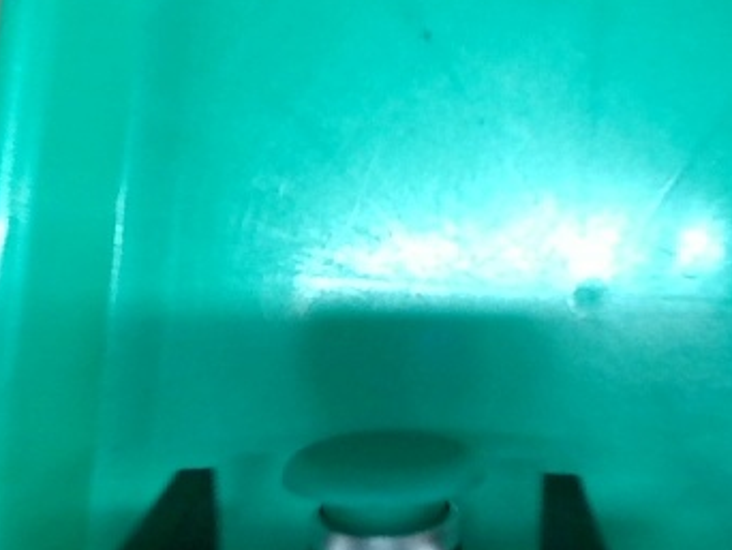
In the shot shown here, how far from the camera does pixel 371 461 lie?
16.1 cm

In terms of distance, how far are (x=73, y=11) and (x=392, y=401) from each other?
10.8 cm

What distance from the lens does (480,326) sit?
18.1cm

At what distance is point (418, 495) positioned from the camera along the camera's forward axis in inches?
5.69

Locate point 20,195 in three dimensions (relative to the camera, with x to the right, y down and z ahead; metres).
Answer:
(-0.067, -0.016, 0.166)

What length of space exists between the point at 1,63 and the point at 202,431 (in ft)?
0.282

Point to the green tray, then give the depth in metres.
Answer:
[388, 18], 0.186 metres

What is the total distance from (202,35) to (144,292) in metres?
0.060

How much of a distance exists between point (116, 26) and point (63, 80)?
20 mm

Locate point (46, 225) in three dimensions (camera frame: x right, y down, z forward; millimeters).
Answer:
(-65, -10, 175)

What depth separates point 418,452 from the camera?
0.167m

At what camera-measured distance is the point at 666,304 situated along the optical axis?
177 mm

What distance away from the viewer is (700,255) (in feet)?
0.580

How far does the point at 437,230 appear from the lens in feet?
0.601

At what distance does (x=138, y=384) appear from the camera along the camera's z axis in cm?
18.8
